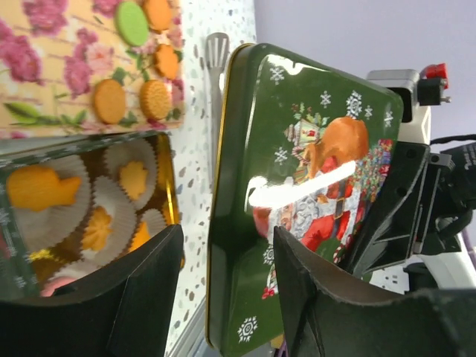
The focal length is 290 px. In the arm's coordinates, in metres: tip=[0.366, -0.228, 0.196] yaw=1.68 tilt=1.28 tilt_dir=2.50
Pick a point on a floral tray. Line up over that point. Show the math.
Floral tray: at (62, 46)
Going straight down, the gripper lands at: (27, 207)
Error right in the image: about 0.042 m
Error up in the image: about 0.133 m
Image right, in the arm's axes = (cos(yaw), sin(yaw)) = (cos(1.68), sin(1.68)) = (-0.109, 0.994)
Image up, in the arm's axes = (-sin(yaw), cos(yaw)) = (-0.994, -0.109)
Move = error right * image right + error up * image up = 0.042 * (-0.109, 0.994) + 0.133 * (-0.994, -0.109) = (-0.137, 0.027) m
New position = tip + move = (0.366, -0.228) + (-0.137, 0.027) = (0.229, -0.201) m
Distance to move = sqrt((-0.137)^2 + 0.027^2) = 0.140 m
Already lined up (within 0.02 m)? 0.140 >= 0.02, so no
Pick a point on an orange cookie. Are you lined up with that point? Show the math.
Orange cookie: at (109, 94)
Going straight down, the gripper lands at: (27, 207)
Error right in the image: about 0.089 m
Error up in the image: about 0.101 m
Image right, in the arm's axes = (cos(yaw), sin(yaw)) = (cos(1.68), sin(1.68)) = (-0.109, 0.994)
Image up, in the arm's axes = (-sin(yaw), cos(yaw)) = (-0.994, -0.109)
Move = error right * image right + error up * image up = 0.089 * (-0.109, 0.994) + 0.101 * (-0.994, -0.109) = (-0.110, 0.077) m
New position = tip + move = (0.366, -0.228) + (-0.110, 0.077) = (0.256, -0.151) m
Distance to move = sqrt((-0.110)^2 + 0.077^2) = 0.134 m
Lined up (within 0.02 m)? 0.134 >= 0.02, so no
